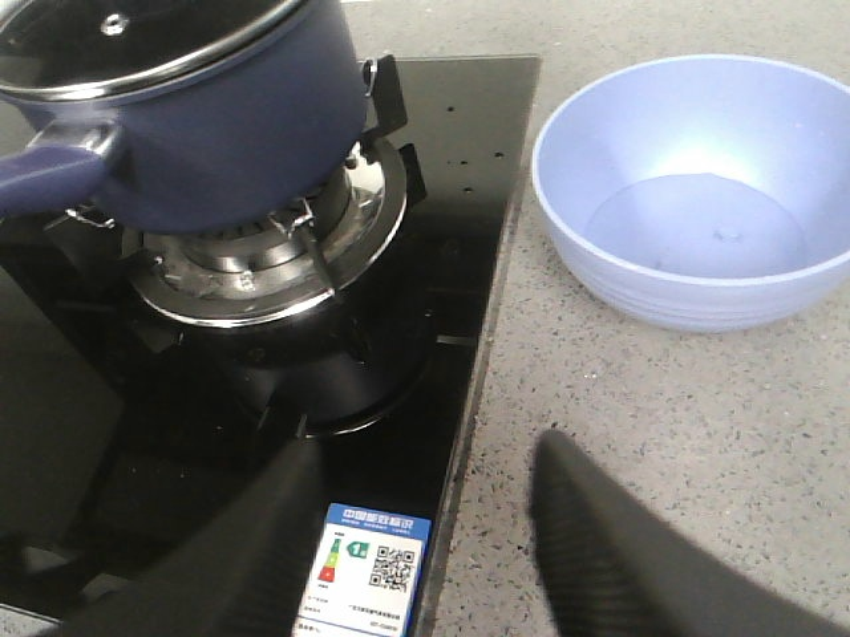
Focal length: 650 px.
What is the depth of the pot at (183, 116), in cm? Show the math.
Physical size: about 15.1 cm
Edge pixels: (25, 116), (364, 116)
Apparent size = 364 - 25 = 339 px
Depth = focal length * physical size / apparent size = 650 * 15.1 / 339 = 29.0 cm
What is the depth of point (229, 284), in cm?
36.9
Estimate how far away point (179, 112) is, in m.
0.264
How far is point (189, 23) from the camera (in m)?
0.265
